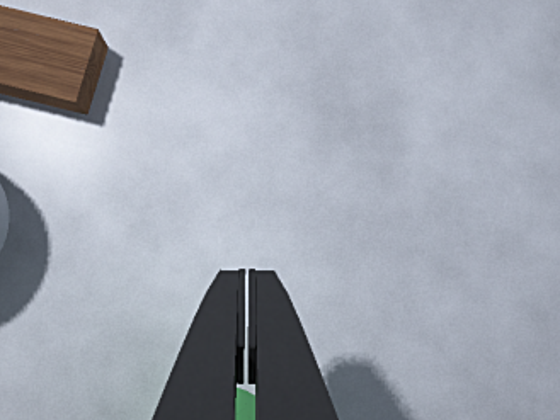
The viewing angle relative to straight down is 11 degrees.
